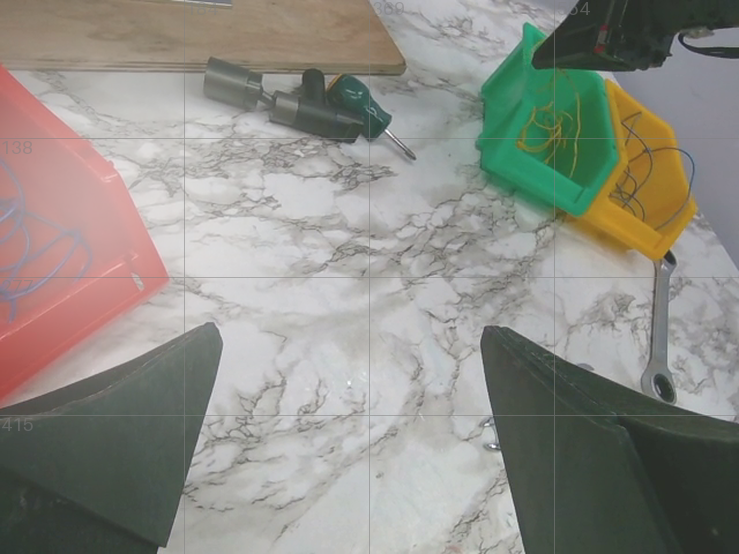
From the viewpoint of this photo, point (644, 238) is 490 millimeters away.
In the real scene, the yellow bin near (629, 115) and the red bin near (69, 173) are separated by 576 millimeters, point to point.
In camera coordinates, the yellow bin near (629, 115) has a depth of 537 millimeters.
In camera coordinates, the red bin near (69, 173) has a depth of 213 millimeters.
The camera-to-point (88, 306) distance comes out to 213 millimeters.
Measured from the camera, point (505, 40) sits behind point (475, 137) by 140 millimeters.
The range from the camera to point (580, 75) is 498 millimeters.
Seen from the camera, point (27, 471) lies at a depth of 64 millimeters.
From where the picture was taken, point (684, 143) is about 714 millimeters away.
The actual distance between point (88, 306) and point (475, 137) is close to 408 millimeters.
